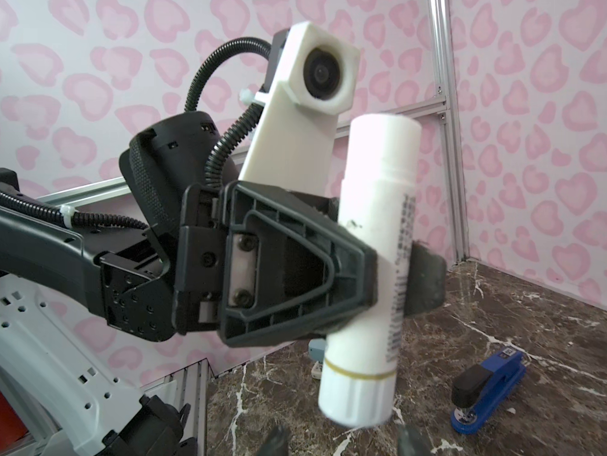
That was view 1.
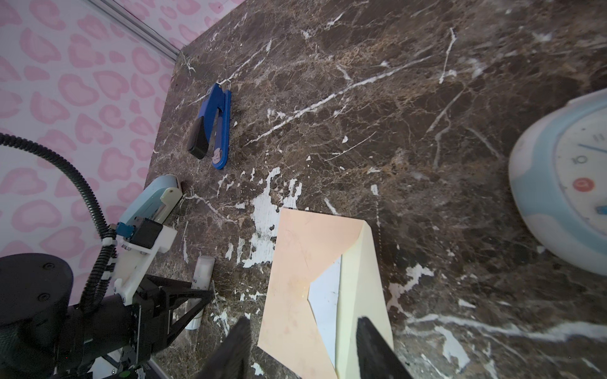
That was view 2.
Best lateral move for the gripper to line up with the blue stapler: left.
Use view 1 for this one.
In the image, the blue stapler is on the right.
